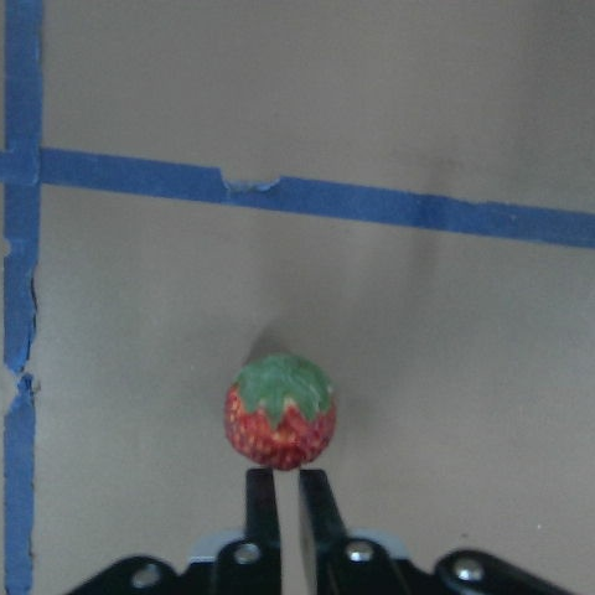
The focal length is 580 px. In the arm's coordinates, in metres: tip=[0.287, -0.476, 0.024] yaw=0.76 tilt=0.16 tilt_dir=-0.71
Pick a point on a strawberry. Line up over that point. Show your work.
Strawberry: at (280, 409)
Spot straight below the gripper: (279, 456)
Offset right in the image: about -0.001 m
Offset up in the image: about 0.029 m
Image right, in the arm's axes = (cos(yaw), sin(yaw)) = (cos(0.76), sin(0.76)) = (0.725, 0.689)
Image up, in the arm's axes = (-sin(yaw), cos(yaw)) = (-0.689, 0.725)
Move = offset right * image right + offset up * image up = -0.001 * (0.725, 0.689) + 0.029 * (-0.689, 0.725) = (-0.021, 0.020) m
New position = tip + move = (0.287, -0.476) + (-0.021, 0.020) = (0.266, -0.456) m
Length of the move = sqrt((-0.021)^2 + 0.020^2) = 0.029 m
Already lined up (within 0.02 m)? 0.029 >= 0.02, so no
